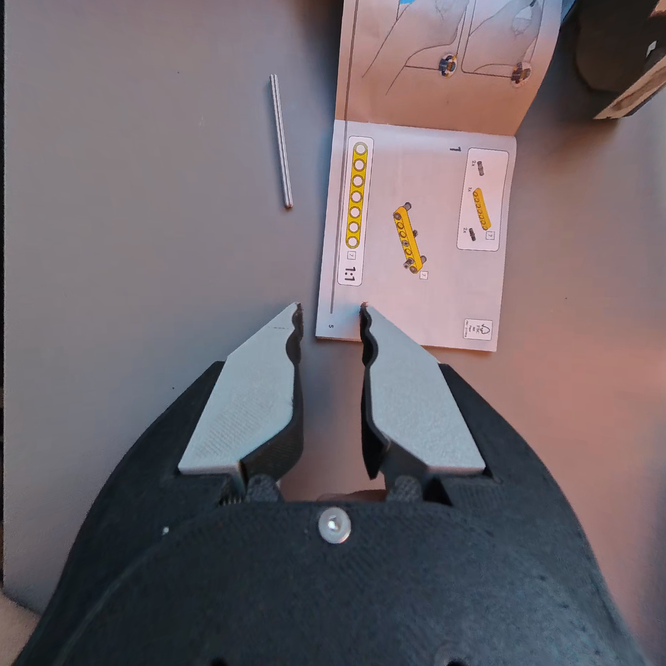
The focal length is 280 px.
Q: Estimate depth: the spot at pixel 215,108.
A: 15.5 cm
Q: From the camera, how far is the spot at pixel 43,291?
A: 15.4 cm
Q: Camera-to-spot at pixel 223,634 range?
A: 3.8 cm
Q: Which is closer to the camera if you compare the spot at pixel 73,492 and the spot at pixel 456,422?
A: The spot at pixel 456,422
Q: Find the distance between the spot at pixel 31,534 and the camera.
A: 15.4 cm
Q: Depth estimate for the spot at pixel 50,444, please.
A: 15.4 cm
